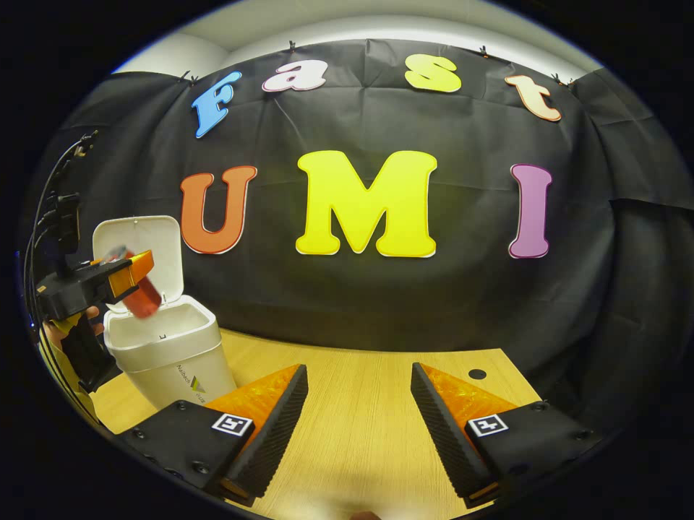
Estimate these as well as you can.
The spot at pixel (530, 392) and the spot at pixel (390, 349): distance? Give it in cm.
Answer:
47cm
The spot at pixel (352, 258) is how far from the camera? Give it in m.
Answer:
0.60m
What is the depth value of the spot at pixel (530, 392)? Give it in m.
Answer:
0.37m
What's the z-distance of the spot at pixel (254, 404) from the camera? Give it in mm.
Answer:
87mm
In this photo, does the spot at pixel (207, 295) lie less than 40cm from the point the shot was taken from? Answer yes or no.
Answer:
no
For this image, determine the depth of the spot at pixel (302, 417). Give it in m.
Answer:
0.38m
